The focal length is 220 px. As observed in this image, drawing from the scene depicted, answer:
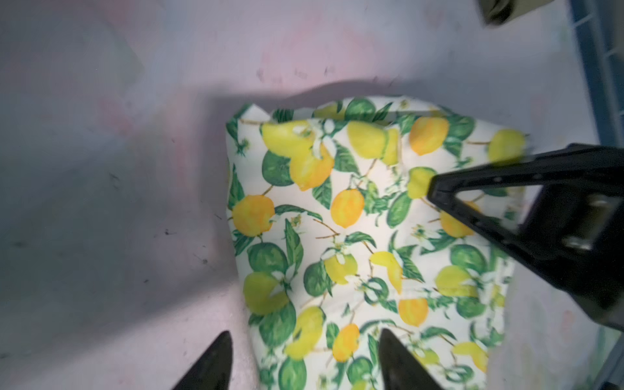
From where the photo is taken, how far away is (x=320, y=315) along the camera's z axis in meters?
0.133

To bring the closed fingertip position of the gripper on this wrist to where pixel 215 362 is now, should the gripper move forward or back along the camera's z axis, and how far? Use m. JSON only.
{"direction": "back", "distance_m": 0.021}

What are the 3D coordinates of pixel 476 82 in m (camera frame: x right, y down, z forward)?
(0.174, -0.117, 0.223)

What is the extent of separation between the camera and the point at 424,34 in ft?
0.644

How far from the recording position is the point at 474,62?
0.222 metres

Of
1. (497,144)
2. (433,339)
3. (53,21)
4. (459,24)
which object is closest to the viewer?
(53,21)

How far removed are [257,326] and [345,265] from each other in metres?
0.063

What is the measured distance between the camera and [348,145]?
12.4 centimetres

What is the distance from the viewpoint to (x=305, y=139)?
113 millimetres

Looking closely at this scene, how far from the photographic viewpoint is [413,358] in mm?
74

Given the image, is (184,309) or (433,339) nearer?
(184,309)

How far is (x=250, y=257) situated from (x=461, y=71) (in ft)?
0.834

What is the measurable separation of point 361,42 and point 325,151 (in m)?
0.109

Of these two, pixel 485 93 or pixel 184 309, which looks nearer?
pixel 184 309

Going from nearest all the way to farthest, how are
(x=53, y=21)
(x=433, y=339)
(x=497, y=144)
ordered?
(x=53, y=21)
(x=497, y=144)
(x=433, y=339)

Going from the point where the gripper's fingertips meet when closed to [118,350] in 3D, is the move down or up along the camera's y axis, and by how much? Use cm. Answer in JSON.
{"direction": "down", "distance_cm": 1.8}

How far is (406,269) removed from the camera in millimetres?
158

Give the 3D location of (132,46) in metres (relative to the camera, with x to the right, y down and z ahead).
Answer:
(-0.092, -0.078, 0.115)

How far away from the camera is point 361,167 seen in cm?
13.0

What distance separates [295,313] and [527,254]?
139mm

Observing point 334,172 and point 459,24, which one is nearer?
point 334,172

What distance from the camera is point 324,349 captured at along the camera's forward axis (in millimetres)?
134

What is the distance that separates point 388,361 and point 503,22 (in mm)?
340

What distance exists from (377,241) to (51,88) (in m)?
0.190

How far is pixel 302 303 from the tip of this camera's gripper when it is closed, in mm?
31

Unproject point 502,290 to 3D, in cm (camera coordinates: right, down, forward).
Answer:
(14.6, 6.0, 16.2)

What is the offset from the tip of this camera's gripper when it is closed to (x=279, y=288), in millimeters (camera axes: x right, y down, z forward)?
(-15, -7, 24)
